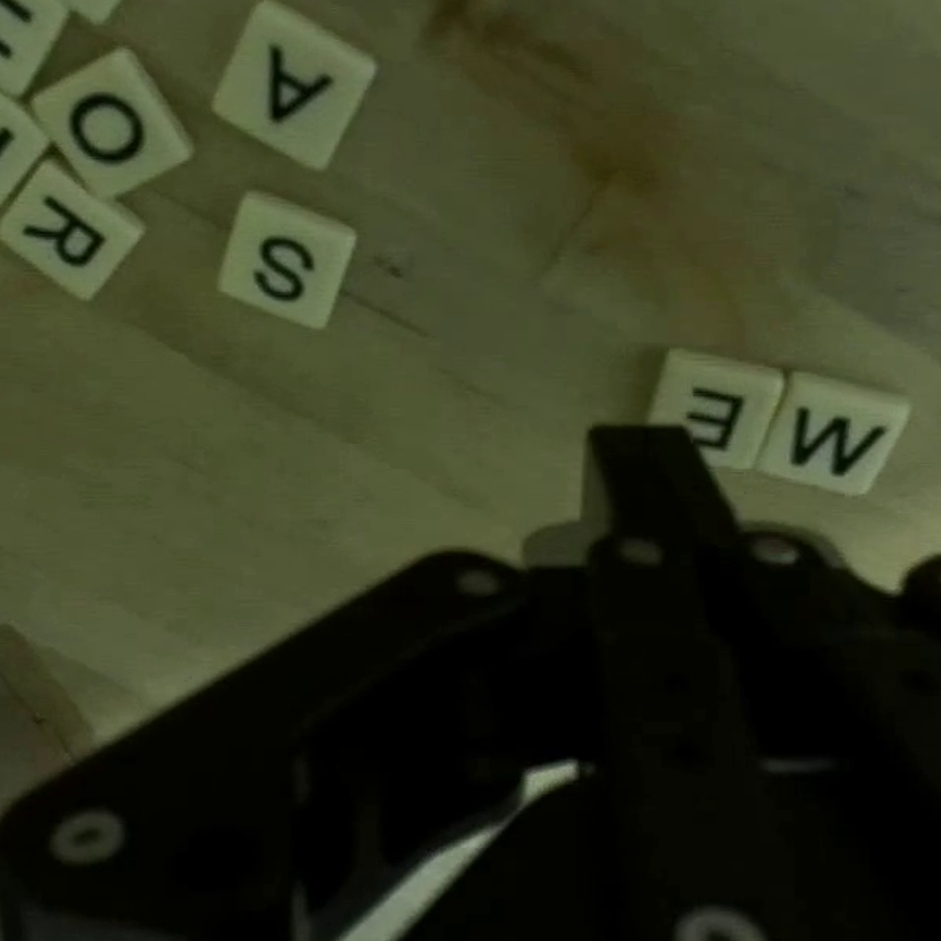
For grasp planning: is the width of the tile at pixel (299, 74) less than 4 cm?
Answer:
Yes
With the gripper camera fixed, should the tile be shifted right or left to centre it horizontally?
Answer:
Right
